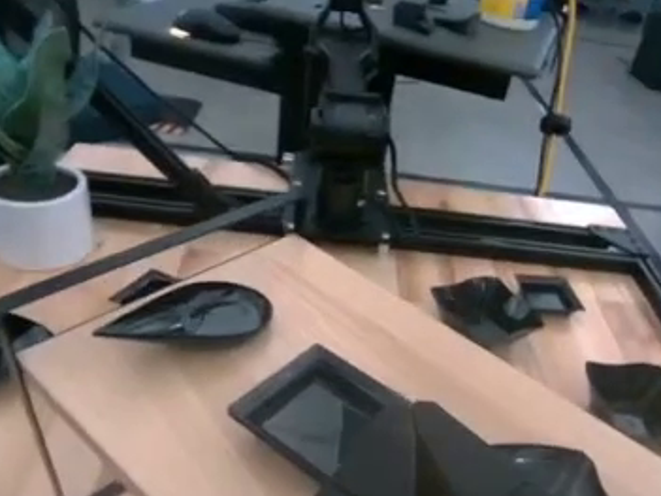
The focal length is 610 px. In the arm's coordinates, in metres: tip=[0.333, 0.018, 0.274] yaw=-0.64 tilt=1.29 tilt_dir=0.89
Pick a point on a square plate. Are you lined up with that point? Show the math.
Square plate: pixel (311, 413)
Going straight down, the gripper lands: below the picture
Error right in the picture ≈ -0.014 m
Error up in the picture ≈ 0.121 m
Picture right, in the arm's axes = (cos(yaw), sin(yaw)) = (cos(-0.64), sin(-0.64)) = (0.802, -0.597)
Picture up, in the arm's axes = (-sin(yaw), cos(yaw)) = (0.597, 0.802)
Move = error right * picture right + error up * picture up = -0.014 * (0.802, -0.597) + 0.121 * (0.597, 0.802) = (0.061, 0.105) m
Goal = tip + move = (0.333, 0.018) + (0.061, 0.105) = (0.394, 0.123) m
Distance to move = sqrt(0.061^2 + 0.105^2) = 0.121 m
Lined up (within 0.02 m)? 0.121 >= 0.02, so no
